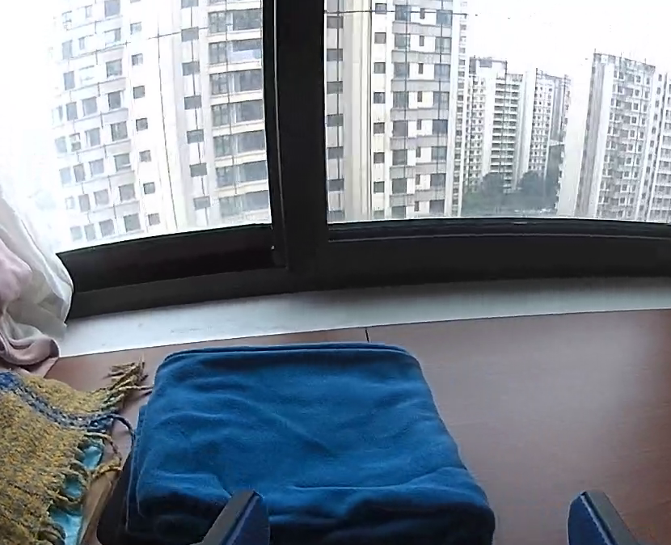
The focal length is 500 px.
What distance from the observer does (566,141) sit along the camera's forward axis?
28.14 inches

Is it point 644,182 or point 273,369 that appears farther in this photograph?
point 644,182

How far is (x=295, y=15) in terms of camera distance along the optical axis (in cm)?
60.2

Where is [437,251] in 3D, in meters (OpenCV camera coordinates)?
(0.149, -0.032, 0.728)

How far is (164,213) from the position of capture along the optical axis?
2.480 ft

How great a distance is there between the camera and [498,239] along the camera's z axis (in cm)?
72.4

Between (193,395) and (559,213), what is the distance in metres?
0.66

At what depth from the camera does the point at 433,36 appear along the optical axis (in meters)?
0.65

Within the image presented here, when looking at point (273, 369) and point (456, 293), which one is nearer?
point (273, 369)

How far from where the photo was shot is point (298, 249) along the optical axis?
717mm

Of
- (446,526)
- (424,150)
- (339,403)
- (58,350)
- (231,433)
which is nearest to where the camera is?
(446,526)

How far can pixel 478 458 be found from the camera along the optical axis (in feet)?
1.32

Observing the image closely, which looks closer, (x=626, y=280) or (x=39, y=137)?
(x=39, y=137)

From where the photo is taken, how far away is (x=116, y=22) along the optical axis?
62.4cm

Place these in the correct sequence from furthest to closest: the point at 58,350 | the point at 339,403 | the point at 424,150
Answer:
the point at 424,150 > the point at 58,350 > the point at 339,403

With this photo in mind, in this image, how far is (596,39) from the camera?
0.64 meters

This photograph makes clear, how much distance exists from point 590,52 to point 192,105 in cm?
59.8

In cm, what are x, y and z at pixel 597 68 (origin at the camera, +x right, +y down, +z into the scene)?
(38.9, -34.3, 66.4)

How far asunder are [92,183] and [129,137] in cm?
9.7

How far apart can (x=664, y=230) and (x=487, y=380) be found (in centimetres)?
51.2

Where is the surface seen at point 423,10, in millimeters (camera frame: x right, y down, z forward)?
(106, -379, 635)

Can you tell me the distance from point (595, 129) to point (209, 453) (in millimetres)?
728

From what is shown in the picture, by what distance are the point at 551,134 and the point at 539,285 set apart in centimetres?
24.3
